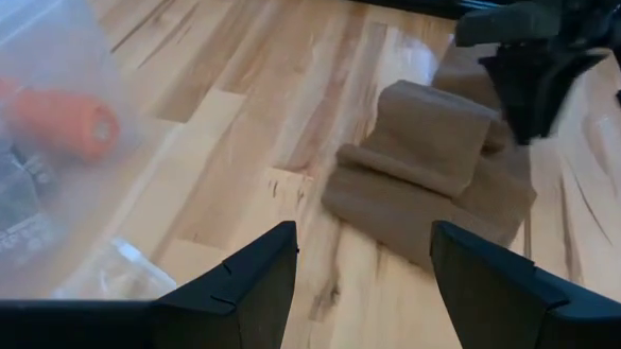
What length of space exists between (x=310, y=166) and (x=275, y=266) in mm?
234

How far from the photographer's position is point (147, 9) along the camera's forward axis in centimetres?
44.6

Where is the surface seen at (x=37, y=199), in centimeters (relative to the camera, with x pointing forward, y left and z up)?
(26.4, 20.5, -1.9)

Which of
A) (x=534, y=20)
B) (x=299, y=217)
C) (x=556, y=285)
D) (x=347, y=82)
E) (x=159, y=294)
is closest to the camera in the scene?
(x=556, y=285)

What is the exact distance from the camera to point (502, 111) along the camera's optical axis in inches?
10.74

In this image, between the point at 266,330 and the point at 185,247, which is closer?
the point at 266,330

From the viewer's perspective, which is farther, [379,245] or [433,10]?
[433,10]

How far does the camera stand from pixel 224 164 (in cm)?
30.8

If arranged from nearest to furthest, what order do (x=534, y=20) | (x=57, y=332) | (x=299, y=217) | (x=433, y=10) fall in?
(x=57, y=332), (x=534, y=20), (x=299, y=217), (x=433, y=10)

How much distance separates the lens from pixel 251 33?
423mm

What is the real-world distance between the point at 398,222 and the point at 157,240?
19.0 centimetres

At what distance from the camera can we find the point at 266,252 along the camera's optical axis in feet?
0.263

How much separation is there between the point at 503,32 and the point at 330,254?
7.62 inches

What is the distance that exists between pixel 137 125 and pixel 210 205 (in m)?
0.119

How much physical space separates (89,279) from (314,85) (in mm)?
265

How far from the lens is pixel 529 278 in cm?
6.4

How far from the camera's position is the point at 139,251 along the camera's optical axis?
259 millimetres

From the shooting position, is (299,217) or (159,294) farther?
(299,217)

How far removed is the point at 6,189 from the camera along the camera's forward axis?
244mm

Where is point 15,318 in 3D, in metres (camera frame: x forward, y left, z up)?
(0.037, 0.031, -0.015)

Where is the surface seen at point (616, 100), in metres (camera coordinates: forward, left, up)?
(0.365, -0.339, 0.083)

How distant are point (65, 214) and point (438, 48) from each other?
42.1 cm

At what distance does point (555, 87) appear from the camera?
26.0 centimetres
